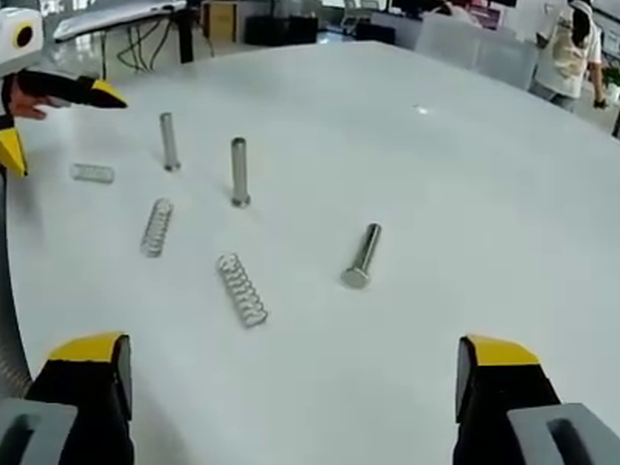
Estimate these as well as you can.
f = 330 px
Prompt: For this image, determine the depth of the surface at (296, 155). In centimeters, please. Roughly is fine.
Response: roughly 35 cm

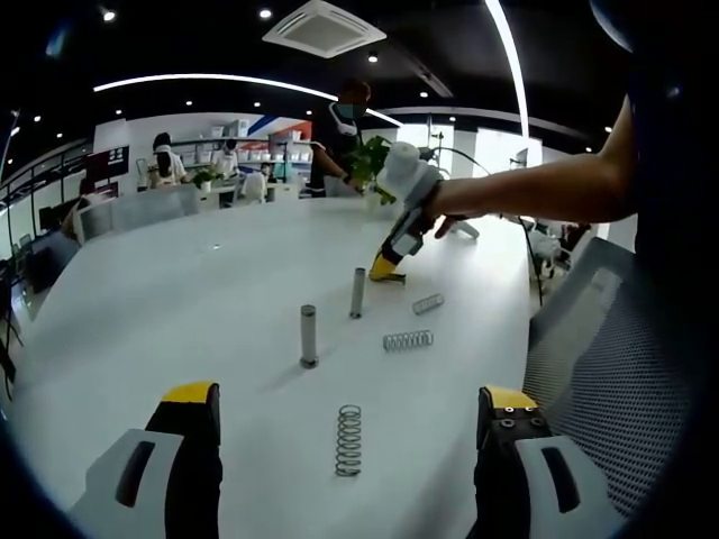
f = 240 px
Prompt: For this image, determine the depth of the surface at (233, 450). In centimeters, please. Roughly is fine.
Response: roughly 11 cm

